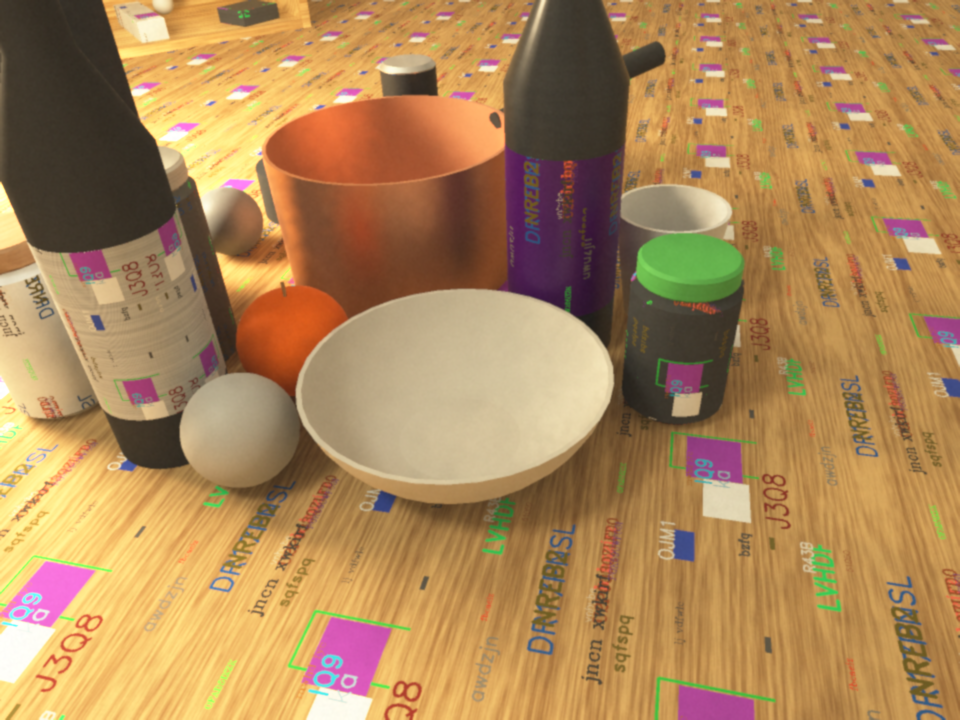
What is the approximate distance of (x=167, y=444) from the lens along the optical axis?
0.449 m

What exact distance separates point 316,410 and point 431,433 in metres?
0.075

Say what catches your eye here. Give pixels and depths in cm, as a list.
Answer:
- ball (232, 220): 64.5 cm
- pot (403, 219): 52.8 cm

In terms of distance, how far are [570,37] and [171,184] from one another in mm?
257

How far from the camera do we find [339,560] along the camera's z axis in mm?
397

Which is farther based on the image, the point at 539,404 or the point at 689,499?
the point at 539,404

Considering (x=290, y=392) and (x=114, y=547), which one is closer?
(x=114, y=547)

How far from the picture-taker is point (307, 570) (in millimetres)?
393

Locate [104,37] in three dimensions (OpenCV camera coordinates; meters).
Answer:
(-0.244, -0.210, 0.484)

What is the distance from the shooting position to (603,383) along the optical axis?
0.429 metres

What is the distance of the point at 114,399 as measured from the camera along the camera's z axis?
42.9cm

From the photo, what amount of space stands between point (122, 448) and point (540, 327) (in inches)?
10.81

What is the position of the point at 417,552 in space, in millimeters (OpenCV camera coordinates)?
(-34, 103, 399)

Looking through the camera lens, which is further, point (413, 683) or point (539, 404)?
point (539, 404)

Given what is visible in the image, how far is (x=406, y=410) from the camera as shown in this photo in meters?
0.487

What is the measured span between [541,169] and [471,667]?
0.279 meters

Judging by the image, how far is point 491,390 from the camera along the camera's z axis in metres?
0.499

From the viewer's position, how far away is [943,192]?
0.725m
